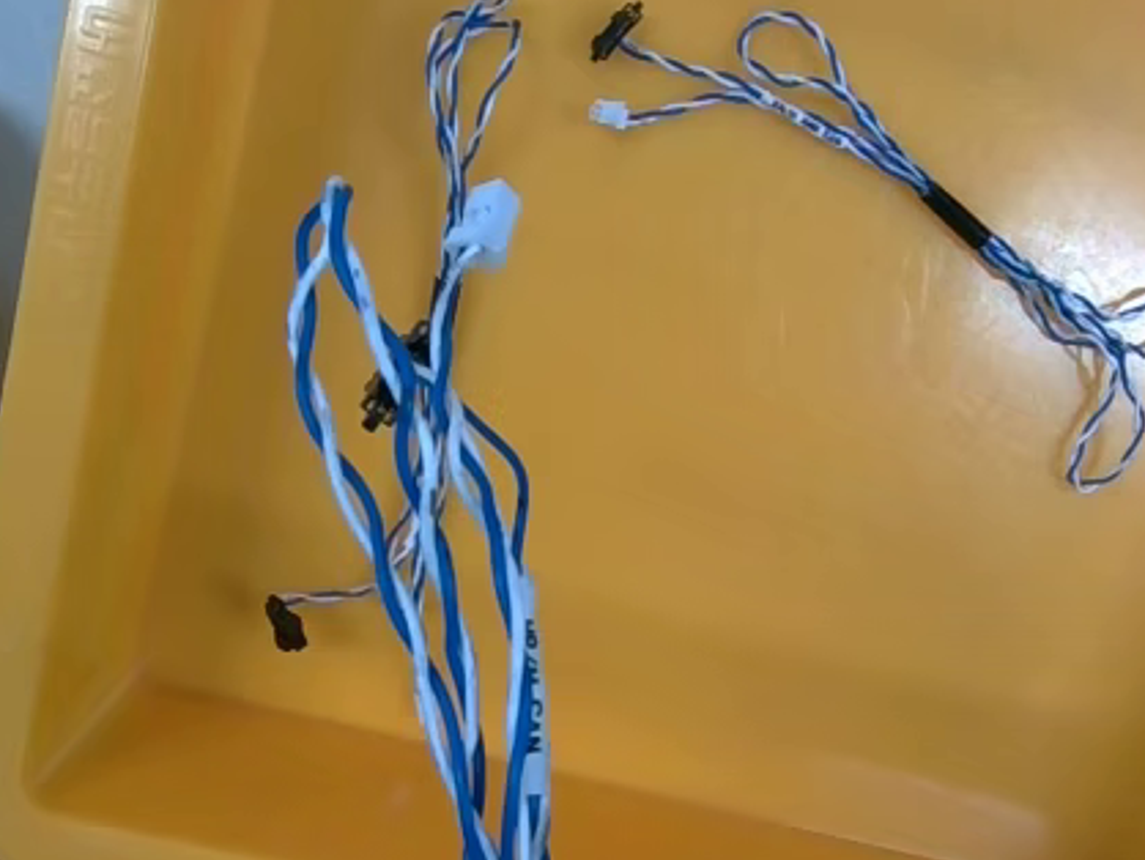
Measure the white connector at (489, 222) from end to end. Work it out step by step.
Real span ≈ 1.7 cm
Edges: (474, 251), (509, 185)
Span in pixels = √((509 − 474)² + (251 − 185)²) = 75 px
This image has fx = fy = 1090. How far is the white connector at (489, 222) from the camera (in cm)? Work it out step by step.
Depth = focal length × real span ÷ span in pixels = 1090 × 1.7 ÷ 75 = 24.7 cm
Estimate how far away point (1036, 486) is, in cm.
27.9
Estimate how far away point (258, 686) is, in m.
0.281
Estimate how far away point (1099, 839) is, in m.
0.310
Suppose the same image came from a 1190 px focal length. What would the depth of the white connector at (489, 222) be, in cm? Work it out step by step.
Depth = focal length × real span ÷ span in pixels = 1190 × 1.7 ÷ 75 = 27.0 cm
